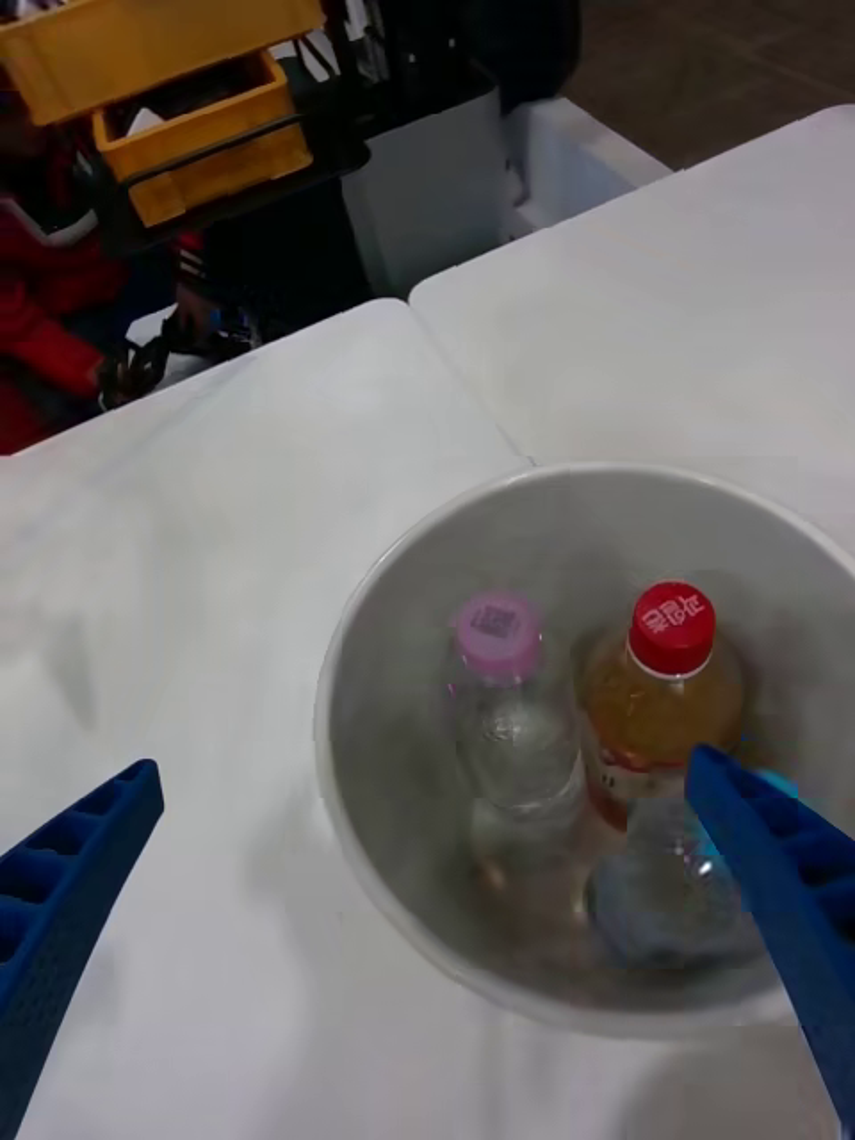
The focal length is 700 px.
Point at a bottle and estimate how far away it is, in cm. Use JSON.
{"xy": [642, 706], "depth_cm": 29.5}
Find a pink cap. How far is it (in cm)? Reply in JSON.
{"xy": [499, 635], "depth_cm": 27.4}
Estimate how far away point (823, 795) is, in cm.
28.0
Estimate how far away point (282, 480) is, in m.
0.651
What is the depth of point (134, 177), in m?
0.951
